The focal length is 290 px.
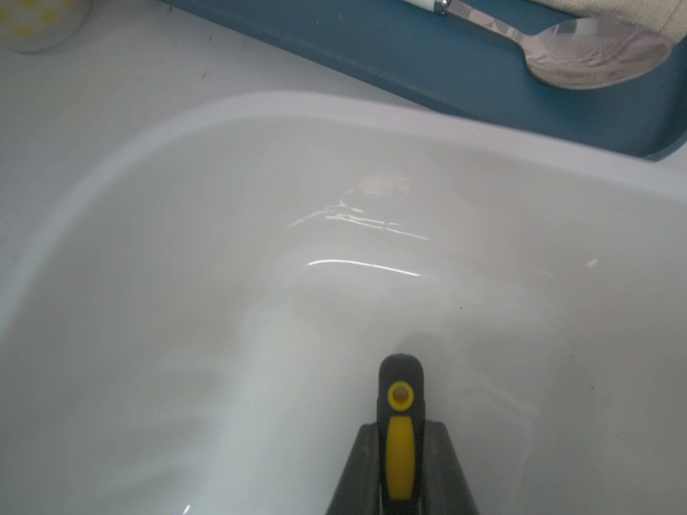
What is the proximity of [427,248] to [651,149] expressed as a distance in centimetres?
8.9

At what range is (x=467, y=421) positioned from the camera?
9.6cm

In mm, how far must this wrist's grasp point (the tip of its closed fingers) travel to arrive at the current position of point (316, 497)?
34

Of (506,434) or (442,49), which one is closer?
(506,434)

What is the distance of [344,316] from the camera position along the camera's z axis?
0.107 m

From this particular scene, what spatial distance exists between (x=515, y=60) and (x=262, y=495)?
0.186 meters

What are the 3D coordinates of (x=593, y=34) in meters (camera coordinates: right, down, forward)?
(0.102, -0.085, 0.108)

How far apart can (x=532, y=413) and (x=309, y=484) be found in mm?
80

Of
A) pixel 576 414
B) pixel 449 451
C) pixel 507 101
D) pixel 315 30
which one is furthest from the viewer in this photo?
pixel 315 30

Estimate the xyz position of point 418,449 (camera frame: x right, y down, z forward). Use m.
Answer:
(0.020, 0.046, 0.071)

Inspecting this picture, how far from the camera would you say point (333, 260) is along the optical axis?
0.360 feet

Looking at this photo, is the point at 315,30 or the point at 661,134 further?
the point at 315,30

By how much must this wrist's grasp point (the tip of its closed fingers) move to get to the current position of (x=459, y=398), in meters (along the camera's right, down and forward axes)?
(0.025, -0.007, 0.006)

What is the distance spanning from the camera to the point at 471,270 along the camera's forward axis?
0.329 feet

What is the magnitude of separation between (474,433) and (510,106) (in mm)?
119

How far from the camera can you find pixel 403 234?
106mm

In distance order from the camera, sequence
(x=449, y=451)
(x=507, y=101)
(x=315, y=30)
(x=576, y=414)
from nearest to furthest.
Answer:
(x=449, y=451), (x=576, y=414), (x=507, y=101), (x=315, y=30)

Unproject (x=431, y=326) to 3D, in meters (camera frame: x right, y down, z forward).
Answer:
(0.033, 0.024, 0.102)

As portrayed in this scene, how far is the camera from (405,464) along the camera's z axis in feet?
0.221

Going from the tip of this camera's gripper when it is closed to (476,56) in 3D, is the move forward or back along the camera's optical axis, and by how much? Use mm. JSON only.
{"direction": "forward", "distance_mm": 30}

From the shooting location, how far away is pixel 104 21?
0.553 feet

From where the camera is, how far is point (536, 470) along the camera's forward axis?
89 mm

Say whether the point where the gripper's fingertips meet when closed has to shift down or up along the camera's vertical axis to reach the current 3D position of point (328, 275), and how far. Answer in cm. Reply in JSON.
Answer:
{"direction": "up", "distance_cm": 4.7}

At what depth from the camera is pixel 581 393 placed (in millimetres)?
88

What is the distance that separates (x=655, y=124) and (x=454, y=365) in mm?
117

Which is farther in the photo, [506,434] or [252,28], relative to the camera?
[252,28]
